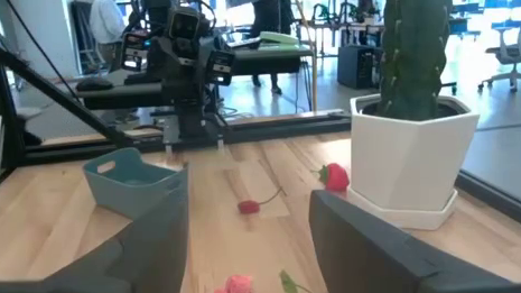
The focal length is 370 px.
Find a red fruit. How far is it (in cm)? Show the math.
Location: (333, 174)
Opposite edges: (328, 165), (341, 191)
Span in pixels = √((341 - 328)² + (191 - 165)²) = 29 px
Physical span ≈ 4.4 cm
Depth = focal length · physical span / span in pixels = 370 · 4.4 / 29 = 56.1 cm
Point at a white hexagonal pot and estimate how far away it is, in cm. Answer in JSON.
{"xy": [408, 153], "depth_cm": 39.3}
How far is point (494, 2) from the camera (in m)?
3.878
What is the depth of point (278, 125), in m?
0.821
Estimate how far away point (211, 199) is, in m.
0.539
